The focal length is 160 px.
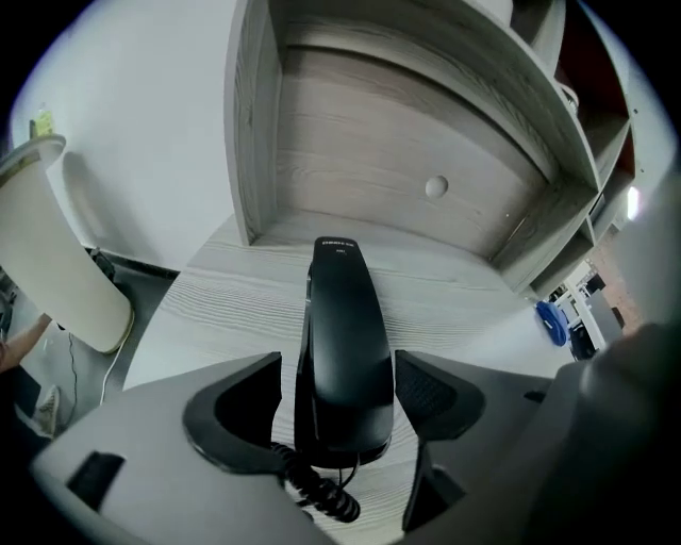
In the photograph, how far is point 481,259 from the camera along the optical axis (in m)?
0.346

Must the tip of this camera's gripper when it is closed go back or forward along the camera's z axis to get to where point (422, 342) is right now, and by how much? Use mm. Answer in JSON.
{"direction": "forward", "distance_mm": 54}

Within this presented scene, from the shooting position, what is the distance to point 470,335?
180 millimetres

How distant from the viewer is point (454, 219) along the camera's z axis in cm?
31.6

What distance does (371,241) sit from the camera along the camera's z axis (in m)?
0.276

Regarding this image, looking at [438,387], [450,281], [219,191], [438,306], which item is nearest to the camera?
[438,387]

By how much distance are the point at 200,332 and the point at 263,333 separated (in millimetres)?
65

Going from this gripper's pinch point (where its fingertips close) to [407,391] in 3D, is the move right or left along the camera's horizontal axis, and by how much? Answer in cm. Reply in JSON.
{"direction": "right", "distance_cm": 3.5}

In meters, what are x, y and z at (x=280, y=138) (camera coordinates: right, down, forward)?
(-0.097, -0.218, 0.206)

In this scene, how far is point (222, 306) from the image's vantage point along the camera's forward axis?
146 mm

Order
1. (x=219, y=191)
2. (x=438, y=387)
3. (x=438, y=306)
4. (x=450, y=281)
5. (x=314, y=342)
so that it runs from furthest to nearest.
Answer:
1. (x=219, y=191)
2. (x=450, y=281)
3. (x=438, y=306)
4. (x=314, y=342)
5. (x=438, y=387)

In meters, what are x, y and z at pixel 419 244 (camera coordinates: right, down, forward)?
(0.163, -0.060, 0.307)

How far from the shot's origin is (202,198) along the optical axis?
0.305 meters

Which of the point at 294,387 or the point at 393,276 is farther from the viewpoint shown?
the point at 393,276

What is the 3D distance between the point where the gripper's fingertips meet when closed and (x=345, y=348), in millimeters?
11

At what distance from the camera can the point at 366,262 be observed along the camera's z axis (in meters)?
0.235

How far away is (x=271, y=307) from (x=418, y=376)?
144 mm

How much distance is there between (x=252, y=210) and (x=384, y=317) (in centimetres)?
21.5

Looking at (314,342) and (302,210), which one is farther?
(302,210)

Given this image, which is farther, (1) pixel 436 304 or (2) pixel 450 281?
(2) pixel 450 281

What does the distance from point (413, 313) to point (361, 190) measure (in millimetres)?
233

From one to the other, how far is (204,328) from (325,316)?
0.411 feet

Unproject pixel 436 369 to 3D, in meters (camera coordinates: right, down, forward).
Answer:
(0.049, 0.049, 0.067)

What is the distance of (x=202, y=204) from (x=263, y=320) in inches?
15.48

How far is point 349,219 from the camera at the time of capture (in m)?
0.311

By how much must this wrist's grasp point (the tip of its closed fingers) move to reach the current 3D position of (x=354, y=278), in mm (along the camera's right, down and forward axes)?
(4, -49, 24)

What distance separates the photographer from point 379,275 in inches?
8.77
